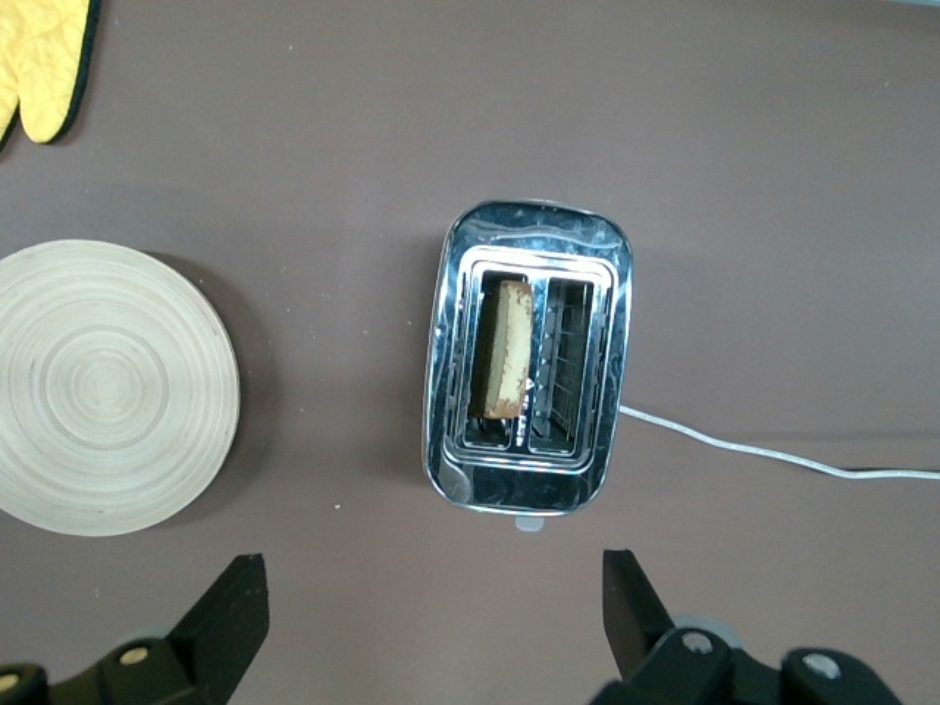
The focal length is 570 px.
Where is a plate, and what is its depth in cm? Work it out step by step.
Pixel: (110, 385)
Opposite edges: (120, 247), (120, 533)
Span in pixels = 533 - 247 = 286 px
Real span: about 29.5 cm
Distance from the camera = focal length * real span / span in pixels = 570 * 29.5 / 286 = 58.8 cm
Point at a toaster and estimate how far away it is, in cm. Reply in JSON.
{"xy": [608, 294], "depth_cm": 44.3}
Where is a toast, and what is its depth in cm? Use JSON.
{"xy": [507, 348], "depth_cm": 39.9}
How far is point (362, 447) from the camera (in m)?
0.621
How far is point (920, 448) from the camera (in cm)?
64.6
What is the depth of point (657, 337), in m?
0.624
